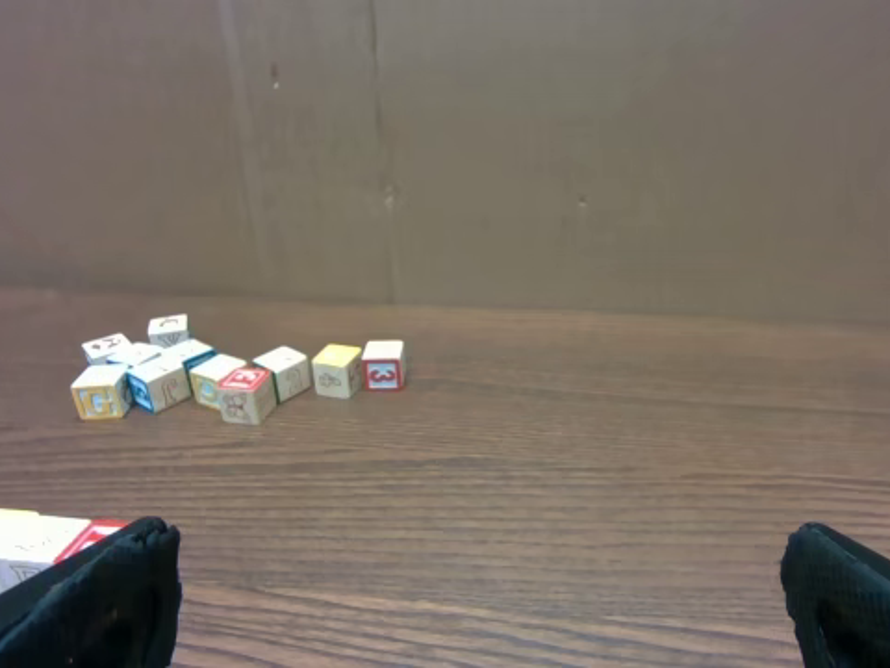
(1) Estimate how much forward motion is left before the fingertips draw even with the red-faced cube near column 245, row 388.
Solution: 11.9in more.
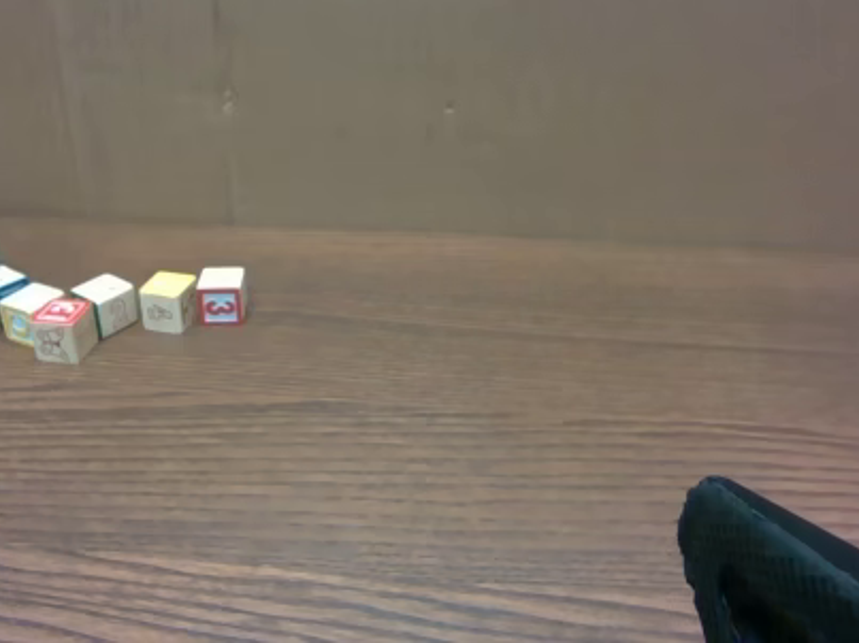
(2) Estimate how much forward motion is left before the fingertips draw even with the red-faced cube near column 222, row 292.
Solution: 13.7in more.
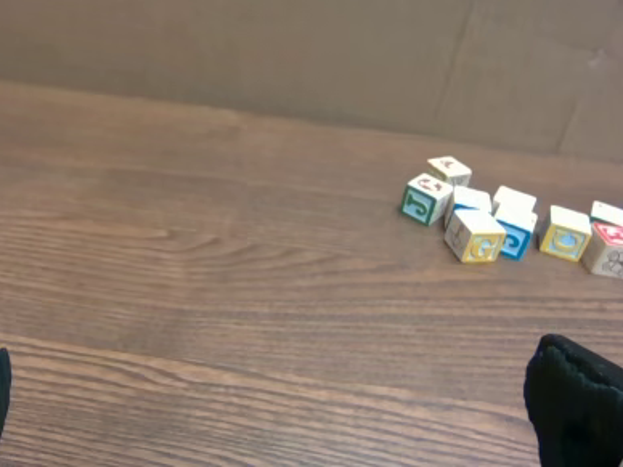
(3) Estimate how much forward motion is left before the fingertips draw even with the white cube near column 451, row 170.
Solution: 14.2in more.
